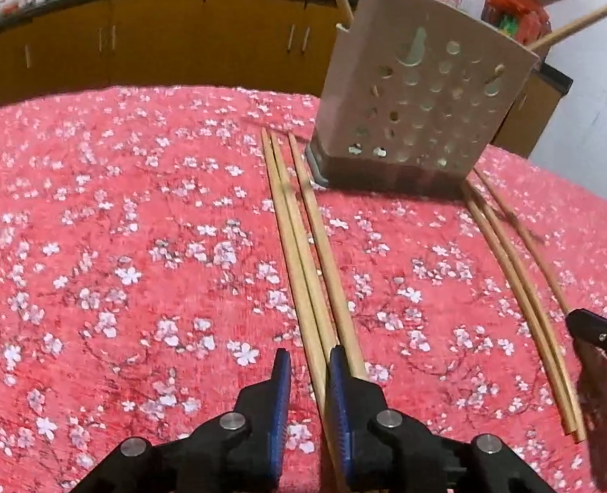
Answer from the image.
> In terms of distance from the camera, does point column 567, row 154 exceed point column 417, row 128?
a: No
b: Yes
b: Yes
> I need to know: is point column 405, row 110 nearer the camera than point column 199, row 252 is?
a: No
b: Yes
a: No
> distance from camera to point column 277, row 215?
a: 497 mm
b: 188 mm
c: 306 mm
b: 188 mm
